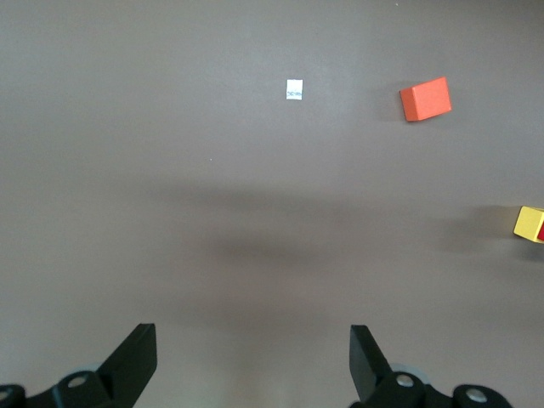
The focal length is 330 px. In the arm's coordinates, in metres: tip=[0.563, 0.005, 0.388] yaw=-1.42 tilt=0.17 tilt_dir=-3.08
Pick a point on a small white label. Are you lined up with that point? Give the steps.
Small white label: pixel (294, 88)
Where the gripper would land: (271, 185)
Gap right in the image ≈ 0.039 m
Gap up in the image ≈ 0.151 m
Image right, in the arm's axes = (cos(yaw), sin(yaw)) = (cos(-1.42), sin(-1.42)) = (0.150, -0.989)
Image up, in the arm's axes = (-sin(yaw), cos(yaw)) = (0.989, 0.150)
Move = gap right × image right + gap up × image up = 0.039 × (0.150, -0.989) + 0.151 × (0.989, 0.150) = (0.155, -0.016) m
Target = tip + move = (0.563, 0.005) + (0.155, -0.016) = (0.718, -0.011) m
Distance to move = √(0.155² + (-0.016)²) = 0.156 m
Lined up (within 0.02 m)? 0.156 ≥ 0.02, so no
